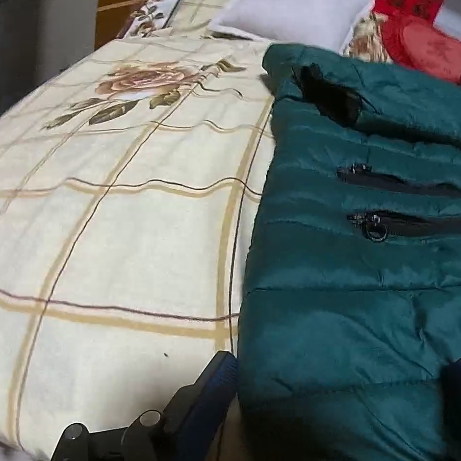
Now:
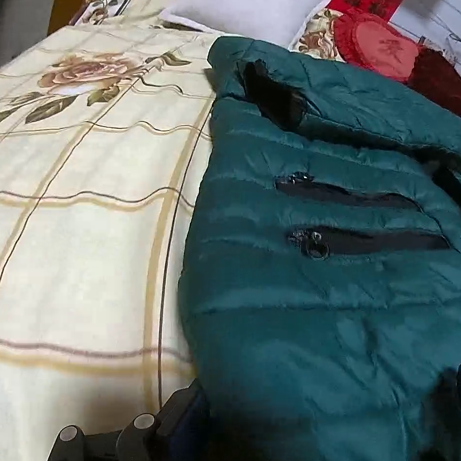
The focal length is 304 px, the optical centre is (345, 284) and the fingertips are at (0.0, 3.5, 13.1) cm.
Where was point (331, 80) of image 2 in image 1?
[383, 81]
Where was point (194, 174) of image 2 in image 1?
[259, 167]
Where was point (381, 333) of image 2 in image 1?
[430, 311]
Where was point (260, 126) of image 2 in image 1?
[319, 124]
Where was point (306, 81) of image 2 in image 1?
[360, 82]
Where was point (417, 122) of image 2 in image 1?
out of view
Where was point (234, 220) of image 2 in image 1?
[299, 203]
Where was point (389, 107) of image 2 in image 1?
[441, 105]
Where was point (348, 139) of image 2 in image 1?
[403, 134]
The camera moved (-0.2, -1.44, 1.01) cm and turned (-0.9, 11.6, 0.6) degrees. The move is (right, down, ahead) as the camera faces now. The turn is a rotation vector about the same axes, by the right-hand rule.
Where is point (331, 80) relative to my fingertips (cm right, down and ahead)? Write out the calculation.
Match in image 1: (383, 81)
Lens distortion: too large to triangulate
Estimated depth ≈ 24.3 cm
Right of the camera ≈ -1.3 cm
Down from the camera ≈ -19.5 cm
Offset = (right, down, depth) − fingertips = (-1.3, -19.5, 24.3) − (0.0, 3.5, 13.1) = (-1.3, -23.0, 11.2) cm
Is that point where the fingertips would close? no
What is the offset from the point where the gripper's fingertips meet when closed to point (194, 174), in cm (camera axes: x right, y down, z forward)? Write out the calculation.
Match in image 1: (259, 167)
Lens distortion: too large to triangulate
Estimated depth ≈ 17.5 cm
Right of the camera ≈ -10.0 cm
Down from the camera ≈ -7.3 cm
Offset = (right, down, depth) − fingertips = (-10.0, -7.3, 17.5) − (0.0, 3.5, 13.1) = (-10.0, -10.8, 4.4) cm
Is that point where the fingertips would close? no
